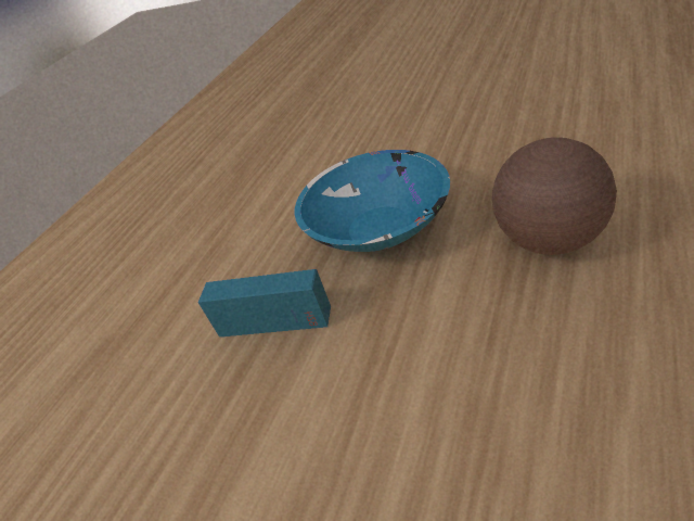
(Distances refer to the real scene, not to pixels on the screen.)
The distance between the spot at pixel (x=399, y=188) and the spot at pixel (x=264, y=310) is 14.0 centimeters.
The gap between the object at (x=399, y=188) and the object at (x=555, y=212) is 2.8 centimeters.
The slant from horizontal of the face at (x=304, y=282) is 1 degree.
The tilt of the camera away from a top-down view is 50 degrees.
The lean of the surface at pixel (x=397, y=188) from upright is 49 degrees.
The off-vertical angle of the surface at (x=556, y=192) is 40 degrees.
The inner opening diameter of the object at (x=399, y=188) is 9.8 centimeters.
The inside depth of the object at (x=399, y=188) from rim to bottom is 2.9 centimeters.
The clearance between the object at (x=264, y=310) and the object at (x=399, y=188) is 2.3 centimeters.
